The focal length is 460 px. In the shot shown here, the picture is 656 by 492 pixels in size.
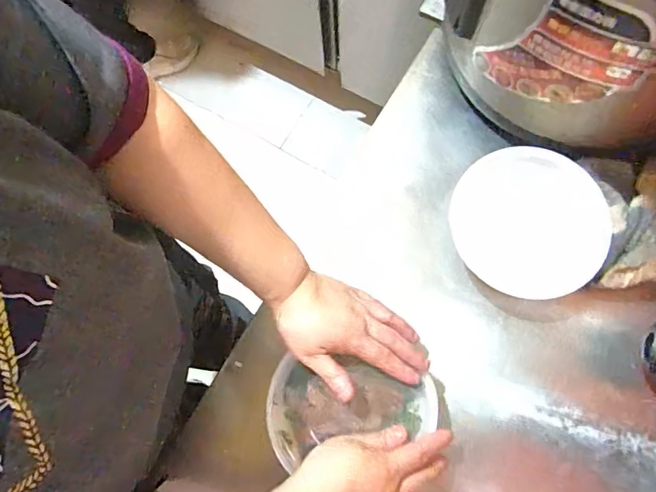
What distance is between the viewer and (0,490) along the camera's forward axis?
0.20 m

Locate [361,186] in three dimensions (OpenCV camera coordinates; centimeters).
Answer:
(9.4, -16.4, 129.1)

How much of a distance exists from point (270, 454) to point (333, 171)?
0.94 meters

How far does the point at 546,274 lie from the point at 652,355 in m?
0.12

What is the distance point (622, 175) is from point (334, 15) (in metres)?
0.74

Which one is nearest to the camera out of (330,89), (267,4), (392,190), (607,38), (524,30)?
(607,38)

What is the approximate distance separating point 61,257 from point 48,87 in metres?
0.10

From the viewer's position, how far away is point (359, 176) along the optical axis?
1.30 m

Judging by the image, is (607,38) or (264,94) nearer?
(607,38)

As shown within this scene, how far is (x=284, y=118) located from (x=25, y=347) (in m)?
1.25

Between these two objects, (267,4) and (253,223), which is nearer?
(253,223)

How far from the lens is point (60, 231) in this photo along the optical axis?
0.762 feet

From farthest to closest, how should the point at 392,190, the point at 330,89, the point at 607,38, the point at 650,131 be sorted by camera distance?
the point at 330,89
the point at 392,190
the point at 650,131
the point at 607,38

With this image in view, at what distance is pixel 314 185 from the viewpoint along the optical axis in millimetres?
1333

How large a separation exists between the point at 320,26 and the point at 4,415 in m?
1.06

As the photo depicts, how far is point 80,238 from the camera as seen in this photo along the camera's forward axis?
0.24m

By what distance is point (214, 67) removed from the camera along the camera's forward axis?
4.584 ft

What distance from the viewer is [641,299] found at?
506mm

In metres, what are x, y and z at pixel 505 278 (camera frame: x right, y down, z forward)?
(0.183, 0.033, 0.480)

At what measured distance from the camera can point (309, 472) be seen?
38.2 centimetres

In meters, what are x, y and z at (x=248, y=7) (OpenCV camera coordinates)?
(-0.192, -0.575, 1.117)

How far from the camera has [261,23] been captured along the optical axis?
1142mm
